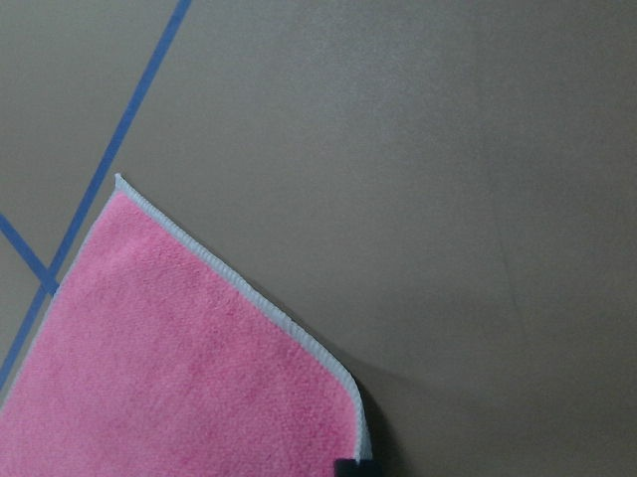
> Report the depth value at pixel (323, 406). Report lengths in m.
0.194
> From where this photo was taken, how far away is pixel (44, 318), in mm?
299
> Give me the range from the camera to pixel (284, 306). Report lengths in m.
0.213
